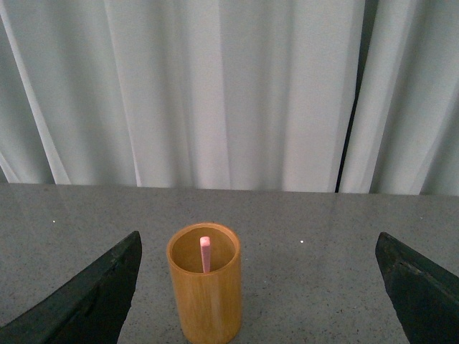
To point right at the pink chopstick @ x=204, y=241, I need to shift 2.6cm to the left and 7.5cm down.
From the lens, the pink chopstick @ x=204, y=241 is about 20.6cm away.
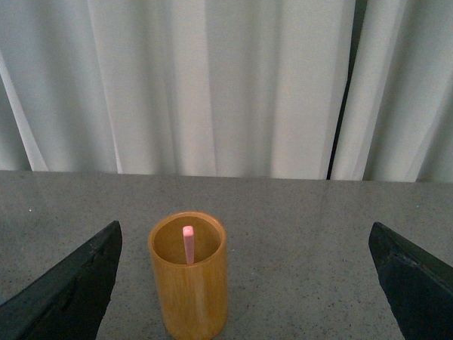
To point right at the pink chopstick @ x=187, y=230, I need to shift 2.7cm to the left and 7.1cm down.
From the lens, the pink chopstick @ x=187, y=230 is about 20.3cm away.
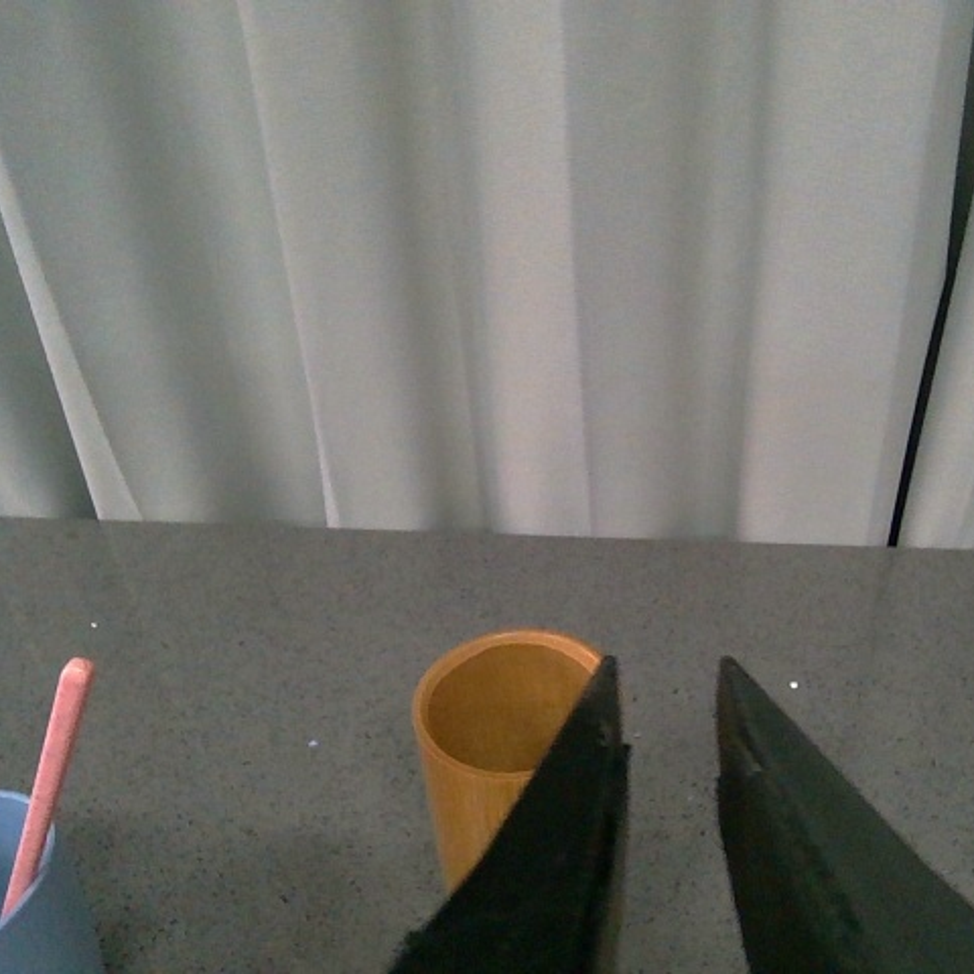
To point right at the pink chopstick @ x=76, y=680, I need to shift 14.6cm to the left and 8.2cm down.
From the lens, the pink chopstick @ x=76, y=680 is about 21.7cm away.
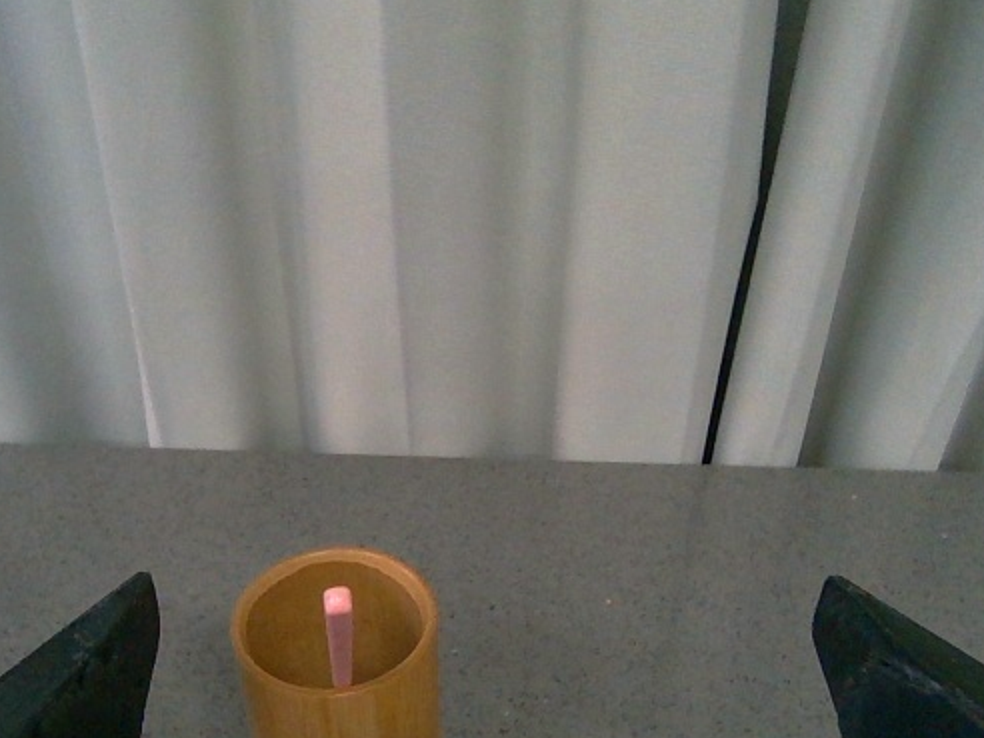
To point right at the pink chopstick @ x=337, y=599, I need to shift 2.6cm to the left and 7.2cm down.
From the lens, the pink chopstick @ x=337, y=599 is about 20.3cm away.
